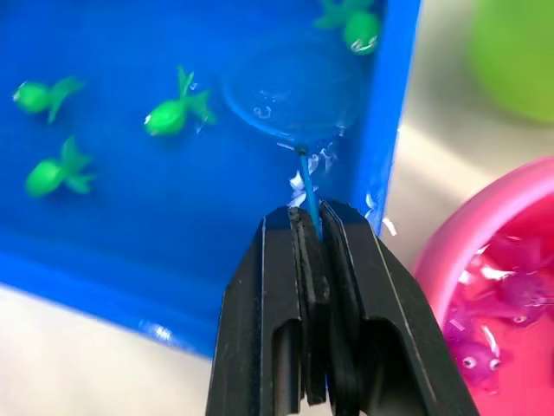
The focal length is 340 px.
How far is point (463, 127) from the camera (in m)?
0.18
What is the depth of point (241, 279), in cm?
6.6
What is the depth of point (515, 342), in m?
0.15
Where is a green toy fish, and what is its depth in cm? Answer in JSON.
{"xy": [47, 177], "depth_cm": 16.7}
